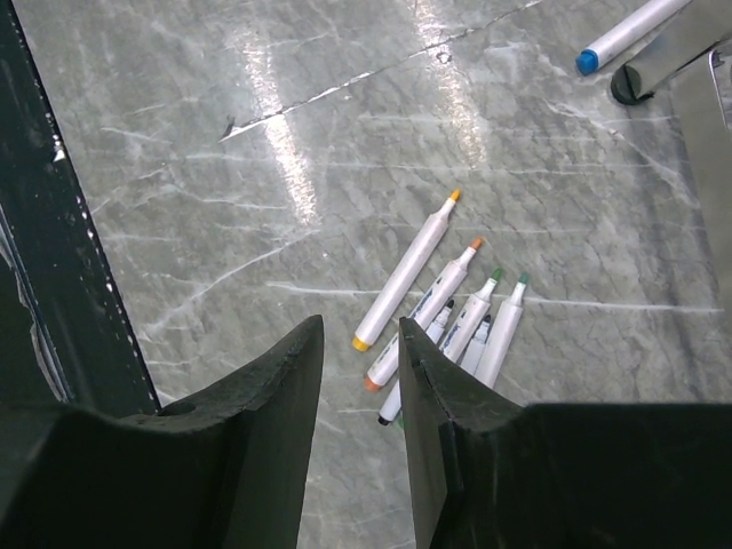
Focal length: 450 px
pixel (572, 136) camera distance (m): 0.254
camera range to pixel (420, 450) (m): 0.087
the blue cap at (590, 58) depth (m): 0.241
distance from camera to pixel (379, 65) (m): 0.268
